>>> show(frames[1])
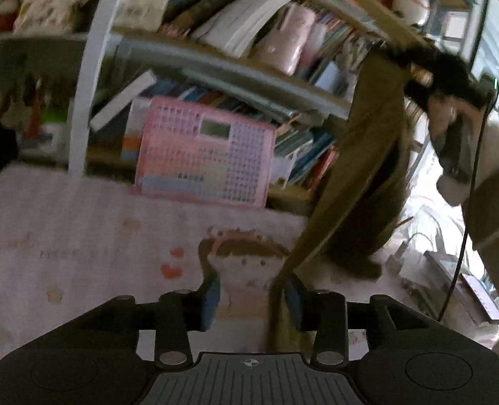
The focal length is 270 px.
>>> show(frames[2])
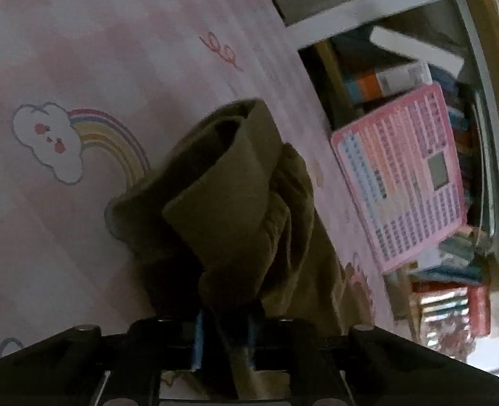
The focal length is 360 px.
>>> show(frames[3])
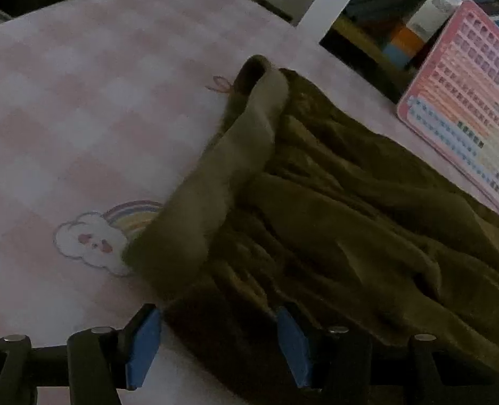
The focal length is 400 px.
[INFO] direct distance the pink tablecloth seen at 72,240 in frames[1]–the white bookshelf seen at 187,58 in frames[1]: 47.8 cm.
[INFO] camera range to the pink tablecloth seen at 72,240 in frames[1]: 33.1 cm.
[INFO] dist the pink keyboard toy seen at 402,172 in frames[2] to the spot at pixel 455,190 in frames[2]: 13.7 cm.
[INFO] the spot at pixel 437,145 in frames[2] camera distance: 54.0 cm.
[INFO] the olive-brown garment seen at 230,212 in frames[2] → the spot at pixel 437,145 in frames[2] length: 53.1 cm.
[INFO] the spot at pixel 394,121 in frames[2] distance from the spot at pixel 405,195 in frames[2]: 13.6 cm.
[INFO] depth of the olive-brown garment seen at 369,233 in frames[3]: 23.3 cm.
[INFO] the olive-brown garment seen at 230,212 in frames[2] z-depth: 13.1 cm.
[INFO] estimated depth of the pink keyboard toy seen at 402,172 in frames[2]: 55.2 cm.
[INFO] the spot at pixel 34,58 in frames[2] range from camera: 13.0 cm.
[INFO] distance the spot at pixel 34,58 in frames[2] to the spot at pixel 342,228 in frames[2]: 41.9 cm.
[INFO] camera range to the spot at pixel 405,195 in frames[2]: 57.4 cm.
